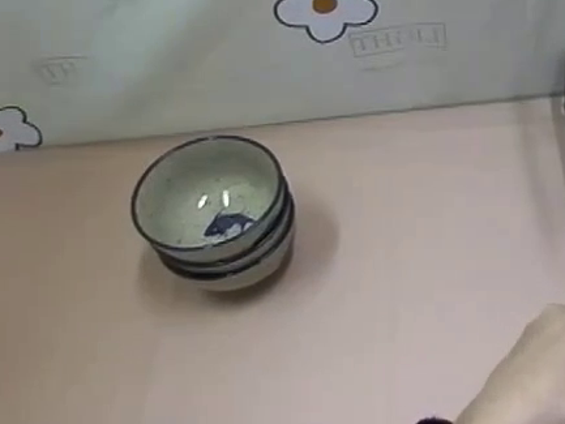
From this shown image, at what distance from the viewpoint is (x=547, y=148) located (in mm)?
652

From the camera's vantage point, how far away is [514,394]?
363mm

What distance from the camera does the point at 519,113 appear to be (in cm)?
68.9

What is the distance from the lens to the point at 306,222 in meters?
0.679

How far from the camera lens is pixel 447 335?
0.560 metres

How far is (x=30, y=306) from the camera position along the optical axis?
709 mm

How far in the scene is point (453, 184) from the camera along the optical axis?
657 millimetres
